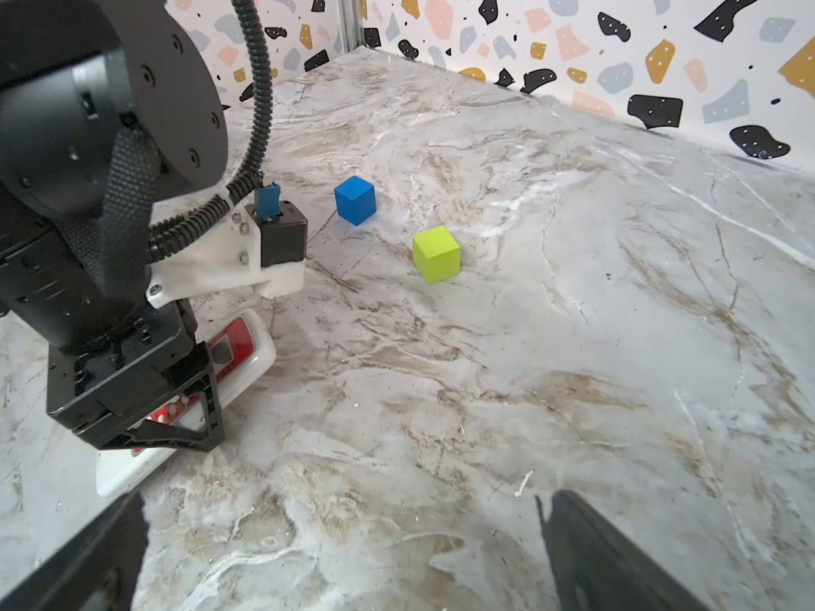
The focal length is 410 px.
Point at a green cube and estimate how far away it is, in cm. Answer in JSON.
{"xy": [436, 247], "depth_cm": 33.7}
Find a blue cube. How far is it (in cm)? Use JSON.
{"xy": [354, 191], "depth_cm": 40.4}
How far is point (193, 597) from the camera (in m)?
0.22
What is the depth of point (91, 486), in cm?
27.2
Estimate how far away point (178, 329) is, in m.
0.20
